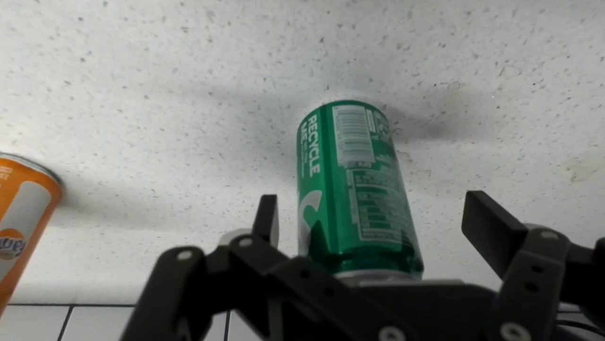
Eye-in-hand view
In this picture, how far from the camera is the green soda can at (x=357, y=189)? 15.0 cm
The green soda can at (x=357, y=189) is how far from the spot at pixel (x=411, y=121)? 8.5 cm
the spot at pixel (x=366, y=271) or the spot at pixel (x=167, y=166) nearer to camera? the spot at pixel (x=366, y=271)
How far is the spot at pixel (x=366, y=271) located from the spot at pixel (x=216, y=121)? 12.8 cm
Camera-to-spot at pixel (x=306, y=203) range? 16.1 cm
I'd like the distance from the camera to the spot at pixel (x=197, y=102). 19.6 cm
